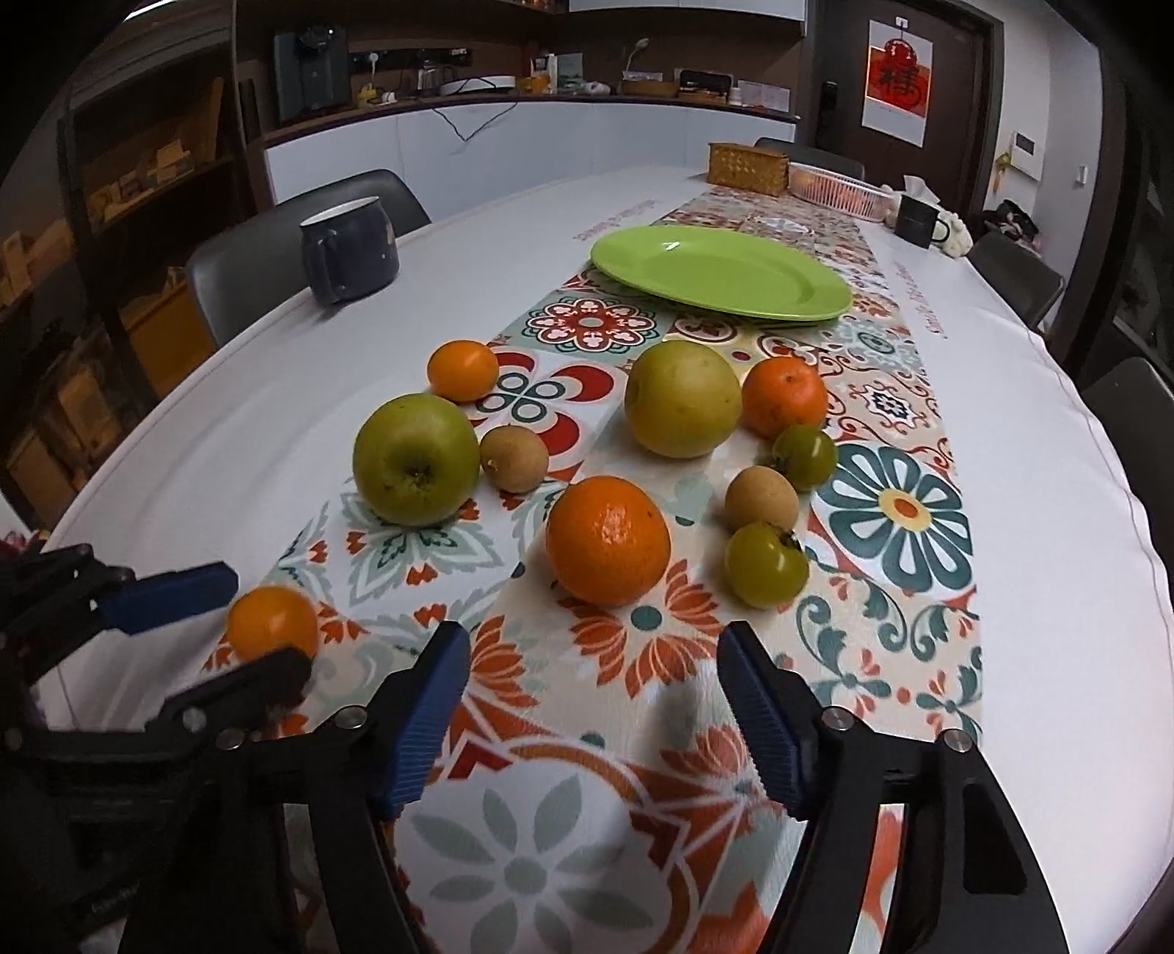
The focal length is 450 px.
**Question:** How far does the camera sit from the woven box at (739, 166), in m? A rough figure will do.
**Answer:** 0.70 metres, roughly.

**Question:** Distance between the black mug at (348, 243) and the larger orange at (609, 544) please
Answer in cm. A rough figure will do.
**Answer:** Roughly 35 centimetres in a straight line.

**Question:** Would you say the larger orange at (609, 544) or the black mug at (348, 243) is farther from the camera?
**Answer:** The black mug is the more distant one.

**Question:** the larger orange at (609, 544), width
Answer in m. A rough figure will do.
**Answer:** About 0.04 metres, judging by the image.

